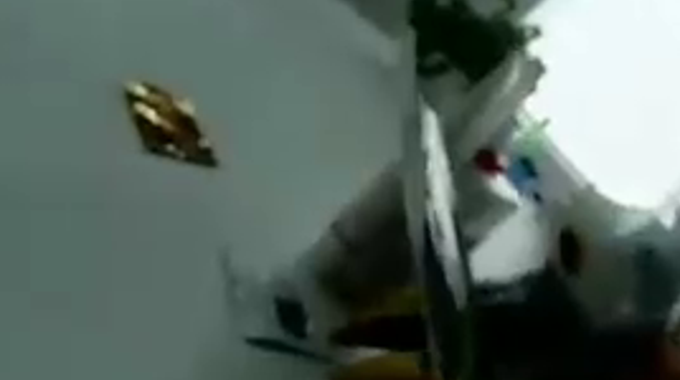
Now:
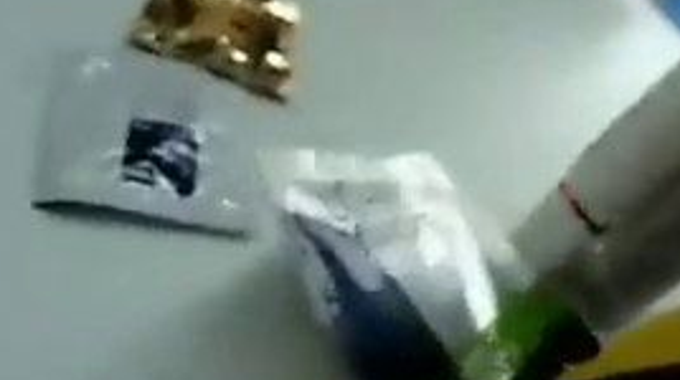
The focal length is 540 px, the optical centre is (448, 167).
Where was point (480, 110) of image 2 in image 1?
[302, 191]
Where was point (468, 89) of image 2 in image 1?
[296, 179]
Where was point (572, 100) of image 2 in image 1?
hidden
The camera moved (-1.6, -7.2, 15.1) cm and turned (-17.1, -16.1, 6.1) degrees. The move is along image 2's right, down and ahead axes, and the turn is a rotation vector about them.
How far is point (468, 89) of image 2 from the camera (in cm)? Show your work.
Match in image 1: (296, 179)
Lens distortion: small
With the camera's turn undone = (296, 179) rotated by (17.1, 16.1, -6.1) degrees = (443, 24)
Parallax in y = 24 − 89 = -65 px
Pixels from centre = 24 − 167 = -143 px
Depth = (focal length × move down − pixels from centre × move ahead) ÷ parallax = (540 × (-7.2) − (-143) × 15.1) ÷ (-65) = (-3888 − (-2159.3)) ÷ (-65) = -1728.7 ÷ (-65) = 26.6 cm
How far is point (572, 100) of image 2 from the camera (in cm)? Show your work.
Match in image 1: hidden, so can't triangulate
Depth by eye ≈ 35.1 cm
